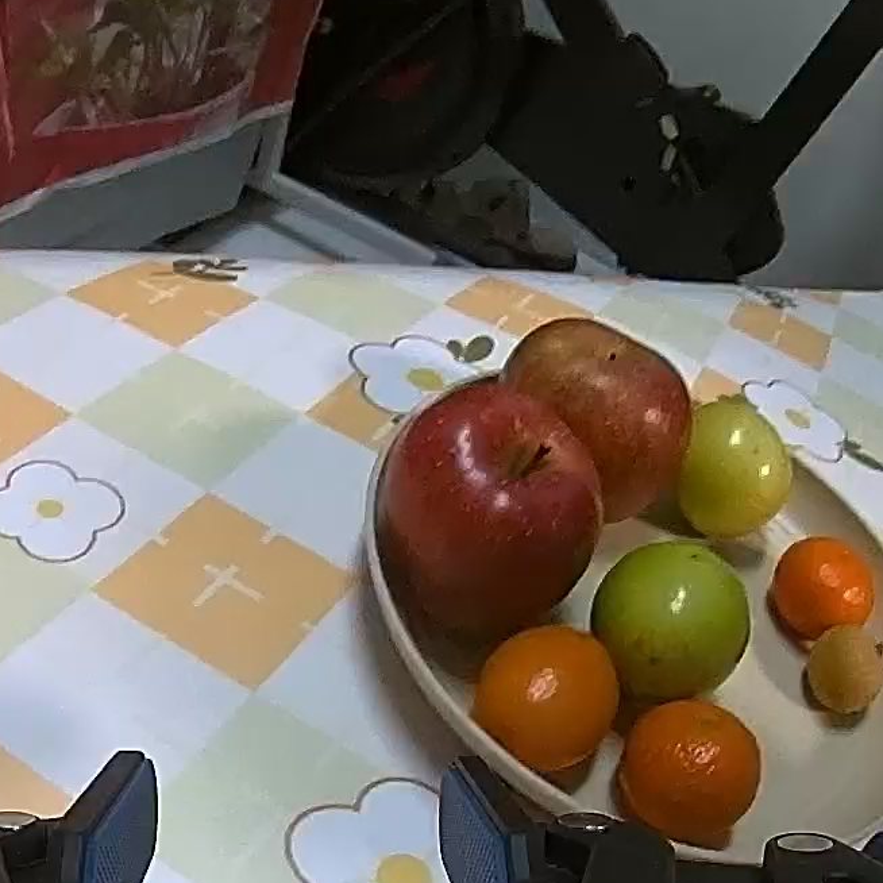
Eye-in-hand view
Query: To blur out the part of the beige plate located at (841, 781) for privacy, which half of the image should I blur, right or left?
Result: right
Query: If the image were rotated by two quarter turns, would the beige plate located at (841, 781) sit on the left or right?
Result: left
